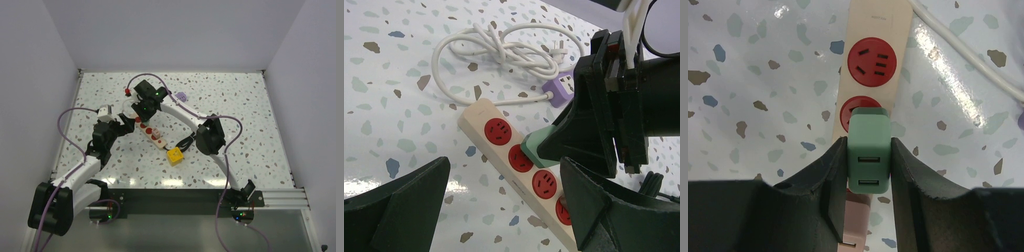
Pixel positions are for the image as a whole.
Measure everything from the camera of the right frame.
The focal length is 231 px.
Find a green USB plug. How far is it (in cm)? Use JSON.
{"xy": [868, 155], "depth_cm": 13.1}
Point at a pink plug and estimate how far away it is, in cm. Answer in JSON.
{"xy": [855, 219], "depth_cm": 17.8}
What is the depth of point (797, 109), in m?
0.223
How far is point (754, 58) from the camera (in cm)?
21.1
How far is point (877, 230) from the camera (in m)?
0.262
